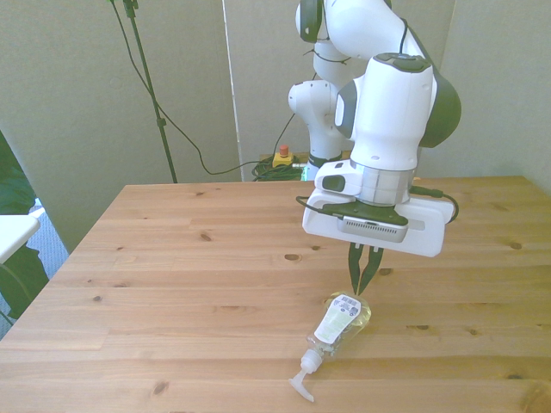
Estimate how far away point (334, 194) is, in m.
0.47
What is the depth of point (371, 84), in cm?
39.6
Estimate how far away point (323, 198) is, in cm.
47.4
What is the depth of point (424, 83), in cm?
38.0
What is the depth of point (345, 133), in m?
0.47
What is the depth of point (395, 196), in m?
0.43
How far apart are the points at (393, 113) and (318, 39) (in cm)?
48.1
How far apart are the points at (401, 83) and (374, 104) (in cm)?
3.5
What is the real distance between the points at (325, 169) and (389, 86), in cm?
14.4
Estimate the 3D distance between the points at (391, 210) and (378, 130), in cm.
11.6
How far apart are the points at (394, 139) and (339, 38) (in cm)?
30.5
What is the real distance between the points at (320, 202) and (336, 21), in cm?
34.0
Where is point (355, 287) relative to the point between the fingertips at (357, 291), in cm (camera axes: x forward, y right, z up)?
-1.4, -0.7, 0.9
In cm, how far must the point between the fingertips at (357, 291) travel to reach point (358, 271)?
4.7
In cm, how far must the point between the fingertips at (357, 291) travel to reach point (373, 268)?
5.9
